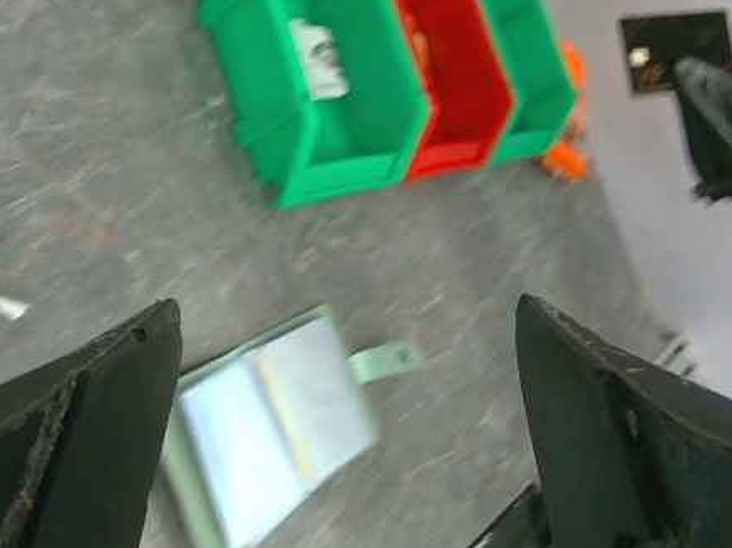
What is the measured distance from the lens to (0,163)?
0.340 metres

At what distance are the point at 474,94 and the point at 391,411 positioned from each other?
0.284m

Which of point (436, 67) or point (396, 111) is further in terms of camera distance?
point (436, 67)

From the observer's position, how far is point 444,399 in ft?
1.745

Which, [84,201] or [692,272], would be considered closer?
[84,201]

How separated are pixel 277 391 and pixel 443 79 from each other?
0.334m

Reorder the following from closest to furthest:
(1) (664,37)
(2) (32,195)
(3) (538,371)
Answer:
(3) (538,371) → (2) (32,195) → (1) (664,37)

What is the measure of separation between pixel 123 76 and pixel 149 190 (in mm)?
75

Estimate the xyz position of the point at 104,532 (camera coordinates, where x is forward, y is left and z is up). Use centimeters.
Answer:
(10.4, 4.1, -4.0)

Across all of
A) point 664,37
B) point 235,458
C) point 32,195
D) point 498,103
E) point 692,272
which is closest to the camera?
point 32,195

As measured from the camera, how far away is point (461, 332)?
1.847ft

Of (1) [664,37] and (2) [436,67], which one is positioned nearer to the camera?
(1) [664,37]

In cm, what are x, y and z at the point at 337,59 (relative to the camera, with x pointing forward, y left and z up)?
(50.7, 2.3, 17.0)

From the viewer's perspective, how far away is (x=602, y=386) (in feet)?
0.324

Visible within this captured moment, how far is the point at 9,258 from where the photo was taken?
13.17 inches

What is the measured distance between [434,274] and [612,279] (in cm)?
30.9

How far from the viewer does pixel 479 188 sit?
63.1cm

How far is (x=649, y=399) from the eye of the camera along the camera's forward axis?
0.289 ft

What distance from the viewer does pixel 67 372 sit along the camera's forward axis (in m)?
0.098

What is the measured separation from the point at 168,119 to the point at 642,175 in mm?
607

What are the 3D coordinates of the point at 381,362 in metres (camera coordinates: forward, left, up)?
(0.483, -0.011, -0.064)

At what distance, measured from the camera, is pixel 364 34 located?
1.596 feet

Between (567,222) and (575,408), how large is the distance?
65.0cm
